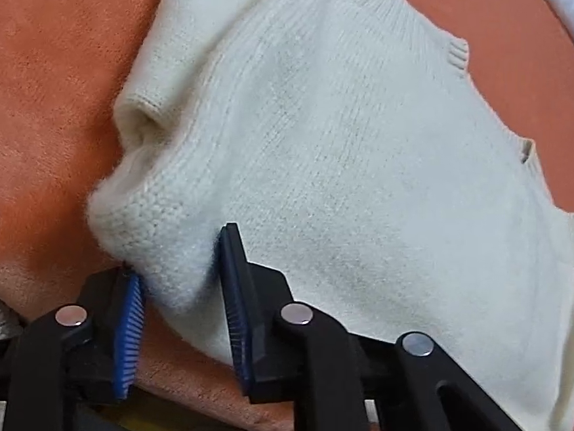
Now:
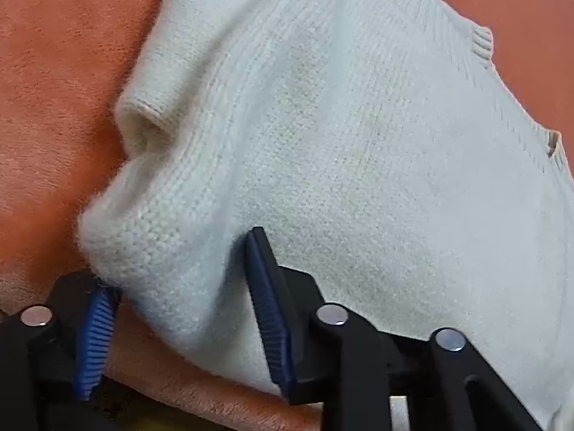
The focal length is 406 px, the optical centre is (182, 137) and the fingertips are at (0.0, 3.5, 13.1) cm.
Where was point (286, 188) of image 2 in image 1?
[271, 182]
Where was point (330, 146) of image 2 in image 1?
[311, 145]
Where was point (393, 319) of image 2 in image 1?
[373, 309]
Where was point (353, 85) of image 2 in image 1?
[332, 89]
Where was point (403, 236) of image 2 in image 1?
[379, 230]
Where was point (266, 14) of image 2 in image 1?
[257, 21]
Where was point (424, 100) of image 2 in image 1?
[400, 105]
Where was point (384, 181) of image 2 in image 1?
[361, 178]
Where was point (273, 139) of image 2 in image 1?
[261, 137]
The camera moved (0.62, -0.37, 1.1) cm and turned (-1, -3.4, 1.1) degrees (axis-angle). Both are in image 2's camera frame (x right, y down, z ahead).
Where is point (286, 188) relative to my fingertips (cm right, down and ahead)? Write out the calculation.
Match in image 1: (271, 182)
Lens distortion: too large to triangulate
Estimated depth ≈ 13.6 cm
Right of the camera = (x - centre x) * depth / focal length = (286 - 182) * 13.6 / 406 = 3.5 cm
Down from the camera = (y - centre y) * depth / focal length = (188 - 137) * 13.6 / 406 = 1.7 cm
Offset = (right, down, depth) - fingertips = (3.5, 1.7, 13.6) - (0.0, 3.5, 13.1) = (3.5, -1.8, 0.5) cm
Between the fingers? maybe
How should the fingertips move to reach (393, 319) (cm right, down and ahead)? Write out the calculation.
Match in image 1: (373, 309)
Lens distortion: too large to triangulate
Estimated depth ≈ 14.1 cm
Right of the camera ≈ 8.8 cm
Down from the camera ≈ 7.6 cm
Offset = (right, down, depth) - fingertips = (8.8, 7.6, 14.1) - (0.0, 3.5, 13.1) = (8.8, 4.1, 1.0) cm
Between the fingers? no
